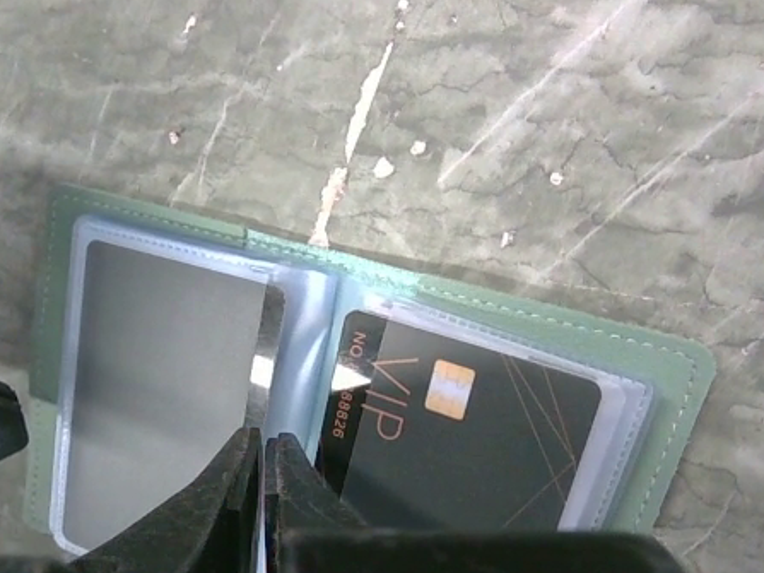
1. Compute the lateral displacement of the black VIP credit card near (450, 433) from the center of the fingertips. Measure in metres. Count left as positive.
-0.04
